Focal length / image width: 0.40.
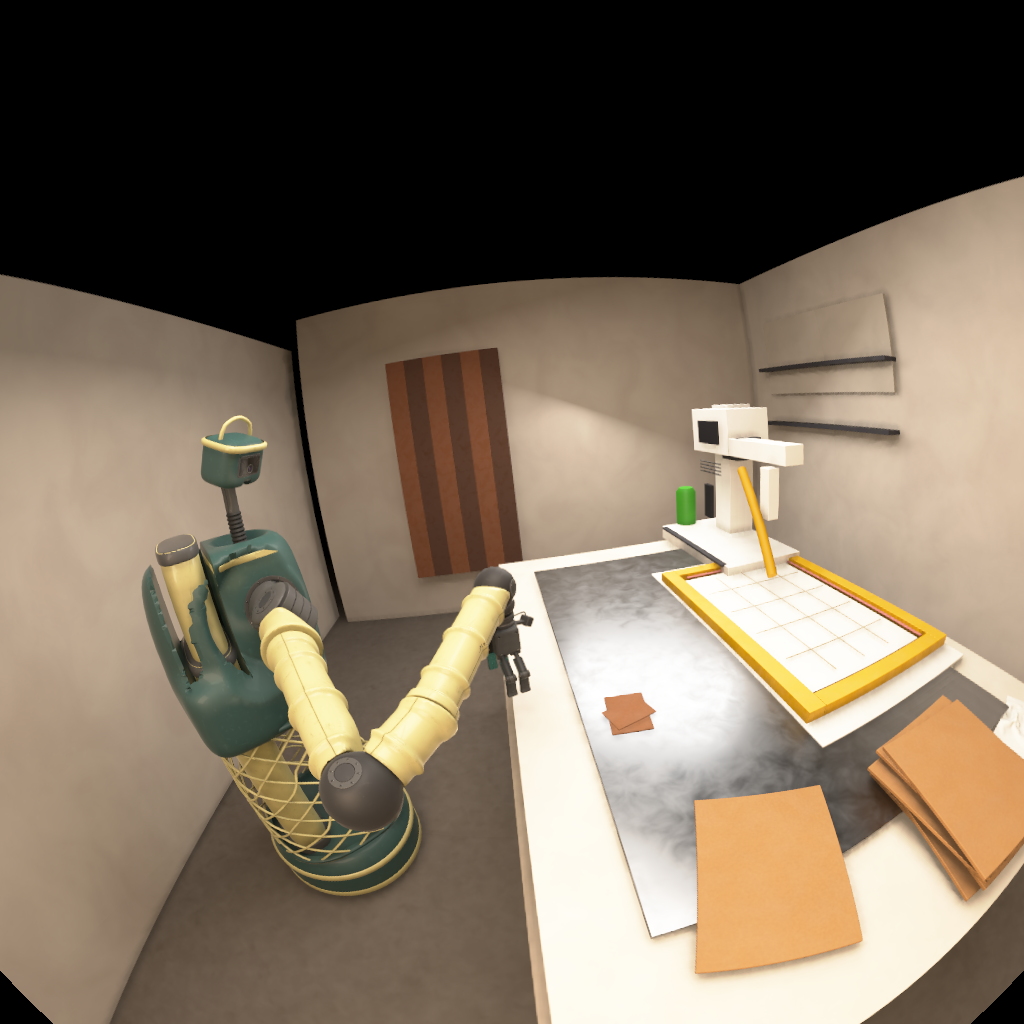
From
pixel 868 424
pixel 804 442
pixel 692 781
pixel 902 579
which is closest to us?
pixel 692 781

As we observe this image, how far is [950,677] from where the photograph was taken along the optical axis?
1.761ft

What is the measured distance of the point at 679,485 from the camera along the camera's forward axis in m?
3.034

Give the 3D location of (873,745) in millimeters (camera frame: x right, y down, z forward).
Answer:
(706, 456, 495)

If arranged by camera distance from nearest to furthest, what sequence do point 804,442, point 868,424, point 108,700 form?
point 108,700
point 868,424
point 804,442

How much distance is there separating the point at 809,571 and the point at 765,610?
36.6cm

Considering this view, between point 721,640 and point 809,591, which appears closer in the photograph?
point 721,640

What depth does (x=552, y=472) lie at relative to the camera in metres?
2.951

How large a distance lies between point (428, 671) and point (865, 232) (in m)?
2.856

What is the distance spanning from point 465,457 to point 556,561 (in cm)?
124.0

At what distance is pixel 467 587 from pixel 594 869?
8.797ft

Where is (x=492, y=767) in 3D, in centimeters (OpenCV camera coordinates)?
(-8.4, 109.8, 154.8)

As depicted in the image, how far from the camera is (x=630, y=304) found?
2714 millimetres

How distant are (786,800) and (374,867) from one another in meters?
1.194

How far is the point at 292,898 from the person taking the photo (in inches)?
33.03

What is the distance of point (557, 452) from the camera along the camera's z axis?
2.923 meters

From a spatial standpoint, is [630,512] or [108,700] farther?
[630,512]

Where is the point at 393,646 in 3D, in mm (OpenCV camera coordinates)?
(-818, 929, 2680)

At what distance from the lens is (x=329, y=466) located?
283.5 centimetres

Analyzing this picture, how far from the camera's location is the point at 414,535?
2896 mm

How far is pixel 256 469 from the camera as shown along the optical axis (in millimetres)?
912

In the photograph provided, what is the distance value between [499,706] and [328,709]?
1.614 m

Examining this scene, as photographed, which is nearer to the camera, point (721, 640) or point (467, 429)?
point (721, 640)
